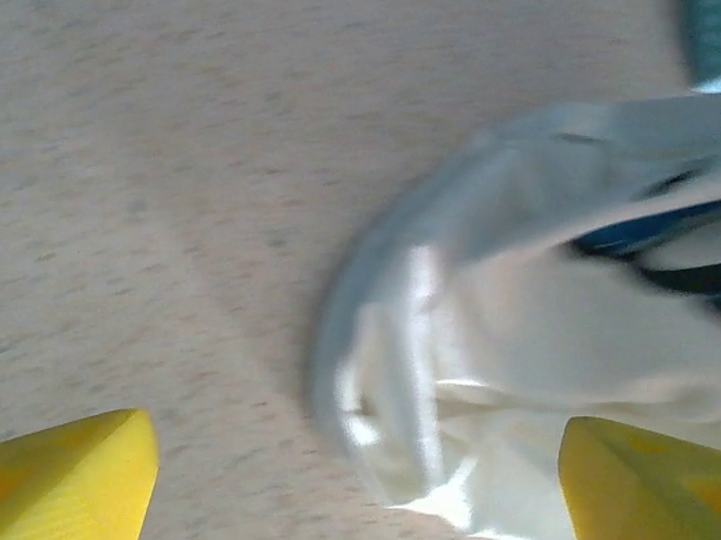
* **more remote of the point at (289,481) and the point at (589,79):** The point at (589,79)
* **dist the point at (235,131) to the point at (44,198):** 8.7 cm
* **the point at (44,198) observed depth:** 21.4 cm
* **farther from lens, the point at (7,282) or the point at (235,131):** The point at (235,131)
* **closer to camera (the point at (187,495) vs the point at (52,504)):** The point at (52,504)
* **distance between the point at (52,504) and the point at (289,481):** 19.0 cm
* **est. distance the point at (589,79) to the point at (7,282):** 34.8 cm
